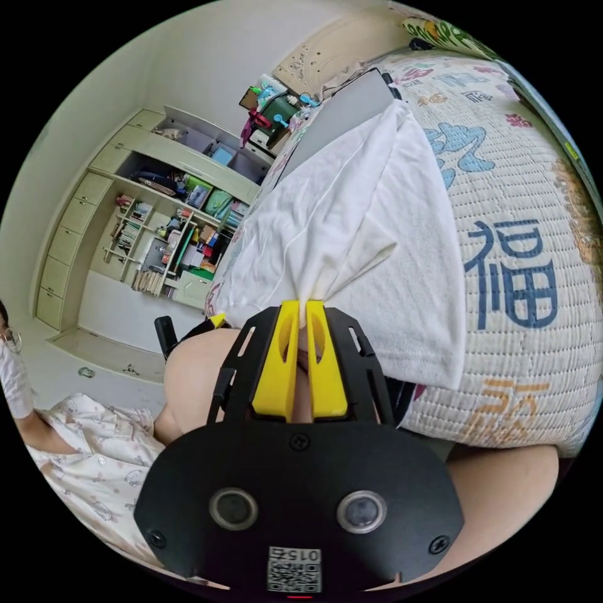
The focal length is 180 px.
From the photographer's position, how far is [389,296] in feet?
0.648

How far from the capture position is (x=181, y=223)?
2921mm

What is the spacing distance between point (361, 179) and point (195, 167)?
4129 mm

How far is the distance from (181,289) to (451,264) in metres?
3.808

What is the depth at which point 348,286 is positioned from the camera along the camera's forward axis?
0.252 metres

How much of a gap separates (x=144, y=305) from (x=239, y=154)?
12.859ft

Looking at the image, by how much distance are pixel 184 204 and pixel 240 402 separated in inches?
158.83

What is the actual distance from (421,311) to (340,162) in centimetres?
40.6

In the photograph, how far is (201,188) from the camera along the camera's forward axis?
2841 millimetres

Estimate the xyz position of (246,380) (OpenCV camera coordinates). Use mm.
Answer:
(-24, 30, 70)

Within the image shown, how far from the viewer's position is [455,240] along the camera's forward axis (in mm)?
144

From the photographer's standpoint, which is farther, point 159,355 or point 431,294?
point 159,355

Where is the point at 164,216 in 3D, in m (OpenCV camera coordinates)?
(-3.056, -2.028, 2.927)

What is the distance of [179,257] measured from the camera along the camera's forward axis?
294.3cm

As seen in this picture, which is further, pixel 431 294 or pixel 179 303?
pixel 179 303

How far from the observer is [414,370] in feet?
0.507

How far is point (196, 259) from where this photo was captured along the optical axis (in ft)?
10.909

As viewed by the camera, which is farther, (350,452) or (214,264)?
(214,264)

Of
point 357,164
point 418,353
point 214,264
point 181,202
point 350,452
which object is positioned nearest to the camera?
point 350,452

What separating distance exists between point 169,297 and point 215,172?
2.750 m

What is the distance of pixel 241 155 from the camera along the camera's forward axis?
3057 millimetres

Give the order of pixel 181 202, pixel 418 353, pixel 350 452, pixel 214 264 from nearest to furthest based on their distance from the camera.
pixel 350 452 → pixel 418 353 → pixel 181 202 → pixel 214 264

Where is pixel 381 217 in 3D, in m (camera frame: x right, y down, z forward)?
(0.118, -0.135, 0.231)
